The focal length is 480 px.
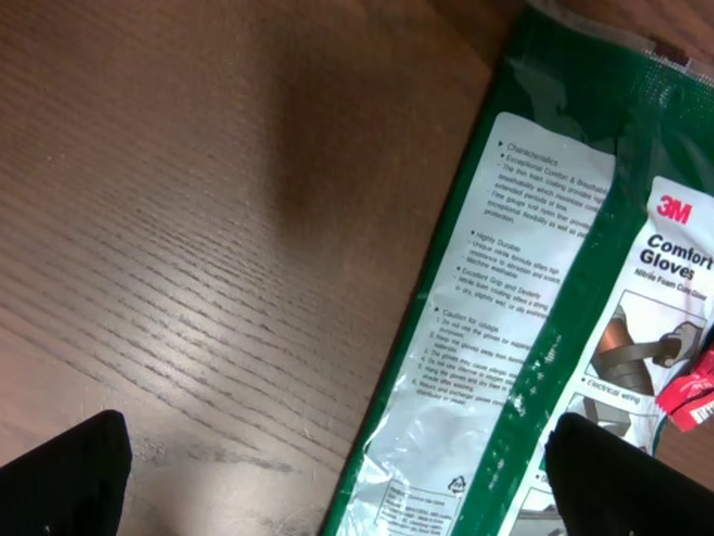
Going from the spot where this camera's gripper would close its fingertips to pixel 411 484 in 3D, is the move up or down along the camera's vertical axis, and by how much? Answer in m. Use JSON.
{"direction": "down", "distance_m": 0.060}

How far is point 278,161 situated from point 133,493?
0.530 ft

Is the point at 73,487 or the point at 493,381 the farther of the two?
the point at 493,381

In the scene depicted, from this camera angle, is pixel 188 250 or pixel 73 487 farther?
pixel 188 250

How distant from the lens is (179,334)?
19.9 centimetres

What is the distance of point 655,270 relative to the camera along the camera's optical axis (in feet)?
0.65

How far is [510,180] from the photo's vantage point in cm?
18.8

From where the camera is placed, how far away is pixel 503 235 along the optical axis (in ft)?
0.63

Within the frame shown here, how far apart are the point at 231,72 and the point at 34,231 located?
0.328 ft

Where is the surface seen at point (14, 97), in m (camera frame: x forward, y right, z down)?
(0.174, -0.129, -0.064)

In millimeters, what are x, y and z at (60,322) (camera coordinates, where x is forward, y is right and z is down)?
(193, -123, 22)

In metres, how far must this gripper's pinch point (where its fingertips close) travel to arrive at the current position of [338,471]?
0.14

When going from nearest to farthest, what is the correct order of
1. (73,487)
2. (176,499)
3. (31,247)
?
(73,487)
(31,247)
(176,499)

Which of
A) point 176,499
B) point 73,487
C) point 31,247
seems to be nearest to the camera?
point 73,487

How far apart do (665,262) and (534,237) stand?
2.22 inches

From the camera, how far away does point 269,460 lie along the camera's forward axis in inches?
8.46

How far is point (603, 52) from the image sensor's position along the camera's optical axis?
0.620ft

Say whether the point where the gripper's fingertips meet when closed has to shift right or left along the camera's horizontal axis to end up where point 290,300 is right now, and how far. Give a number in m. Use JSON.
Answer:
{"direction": "left", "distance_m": 0.023}

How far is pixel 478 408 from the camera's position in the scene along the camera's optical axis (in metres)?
0.21

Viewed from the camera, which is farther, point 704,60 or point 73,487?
point 704,60

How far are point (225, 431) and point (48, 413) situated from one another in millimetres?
76

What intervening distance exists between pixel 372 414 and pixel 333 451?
0.03m

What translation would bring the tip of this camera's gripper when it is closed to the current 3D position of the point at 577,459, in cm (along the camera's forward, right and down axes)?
(-1.0, 4.3, -0.1)

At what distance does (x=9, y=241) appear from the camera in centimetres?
18.4

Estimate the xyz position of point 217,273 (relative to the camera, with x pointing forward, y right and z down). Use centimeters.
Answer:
(19.5, -5.7, 0.2)

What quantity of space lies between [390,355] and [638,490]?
14.4 cm

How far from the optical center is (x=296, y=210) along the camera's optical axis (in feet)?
0.63
